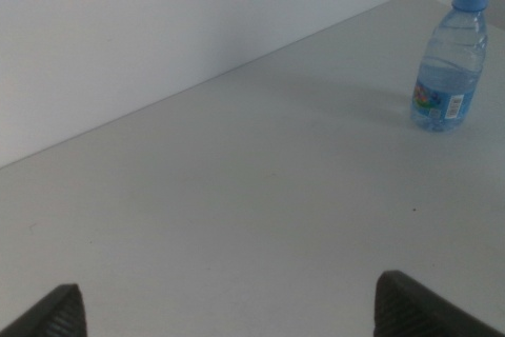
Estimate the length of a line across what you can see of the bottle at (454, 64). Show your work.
Physical size ≈ 6.2 cm
Edge pixels: (424, 54), (481, 73)
Apparent size = √((481 - 424)² + (73 - 54)²) = 60 px
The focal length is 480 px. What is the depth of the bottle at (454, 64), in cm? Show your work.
Depth = focal length × physical size / apparent size = 480 × 6.2 / 60 = 49.6 cm
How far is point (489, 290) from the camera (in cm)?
42.9
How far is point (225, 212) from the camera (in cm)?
52.1
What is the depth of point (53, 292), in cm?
11.0
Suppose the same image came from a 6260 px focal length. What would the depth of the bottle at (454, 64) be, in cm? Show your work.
Depth = focal length × physical size / apparent size = 6260 × 6.2 / 60 = 646.9 cm
